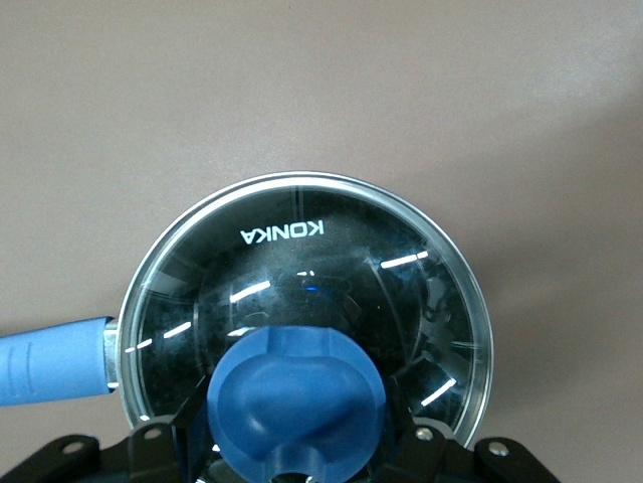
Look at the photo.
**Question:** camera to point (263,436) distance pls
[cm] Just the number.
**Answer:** 12.7

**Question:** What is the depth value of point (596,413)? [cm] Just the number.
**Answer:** 27.1

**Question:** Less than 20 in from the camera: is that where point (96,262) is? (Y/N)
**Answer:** Y

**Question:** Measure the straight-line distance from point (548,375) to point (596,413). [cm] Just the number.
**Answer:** 4.4

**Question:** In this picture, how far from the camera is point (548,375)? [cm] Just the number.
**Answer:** 26.9

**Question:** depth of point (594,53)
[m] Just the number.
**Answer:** 0.247

